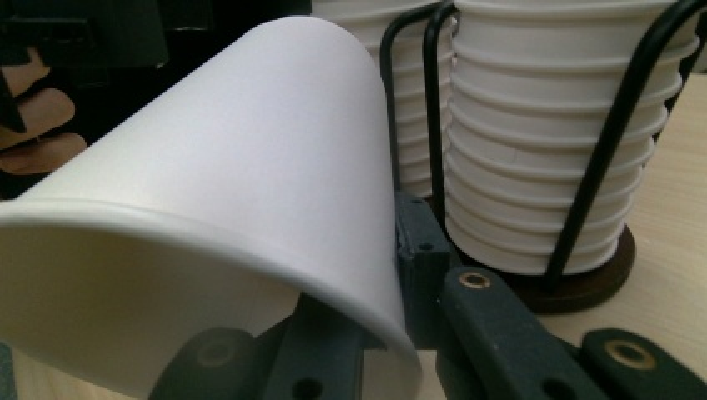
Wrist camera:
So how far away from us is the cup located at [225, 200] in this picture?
About 5.6 cm.
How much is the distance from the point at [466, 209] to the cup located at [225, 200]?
About 14.6 cm.
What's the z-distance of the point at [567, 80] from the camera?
About 12.6 cm.
